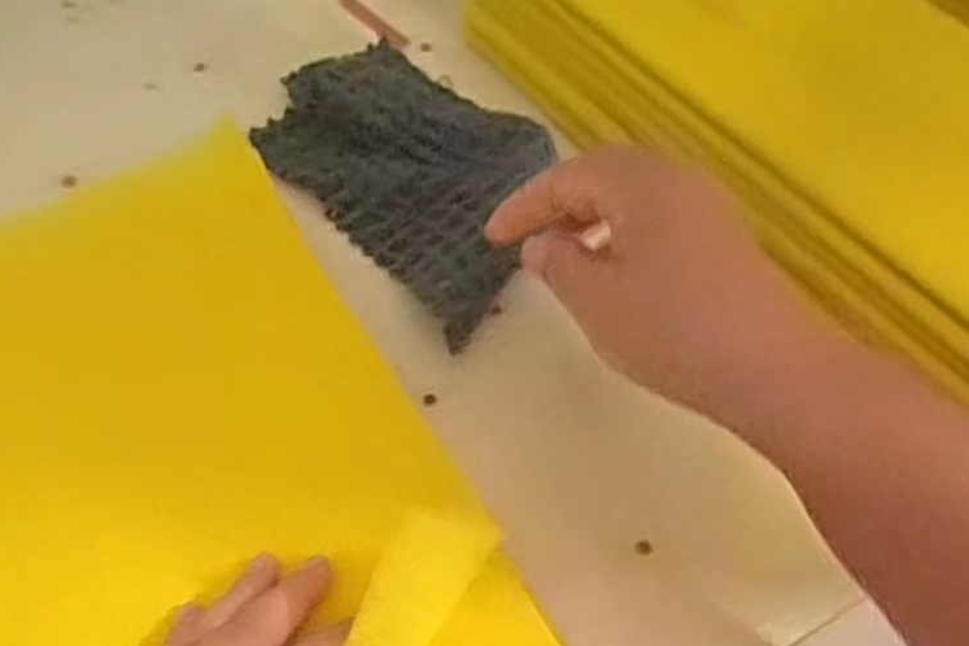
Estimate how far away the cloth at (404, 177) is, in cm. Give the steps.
Opposite edges: (290, 71), (506, 287)
Physical size ≈ 14.9 cm
Apparent size = sqrt((506 - 290)^2 + (287 - 71)^2) = 305 px
Focal length ≈ 980 px
Distance from the camera = focal length * physical size / apparent size = 980 * 14.9 / 305 = 47.9 cm
